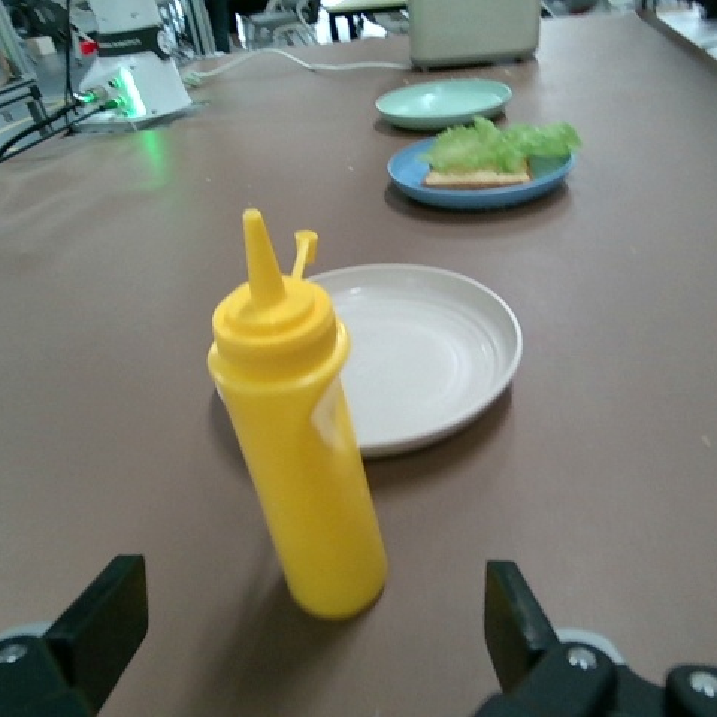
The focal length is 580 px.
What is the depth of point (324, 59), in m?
1.37
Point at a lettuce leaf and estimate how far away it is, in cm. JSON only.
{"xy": [472, 148], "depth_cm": 61.6}
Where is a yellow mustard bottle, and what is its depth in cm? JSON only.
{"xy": [277, 357], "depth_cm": 17.1}
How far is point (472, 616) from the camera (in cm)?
24.7
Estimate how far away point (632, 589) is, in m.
0.25
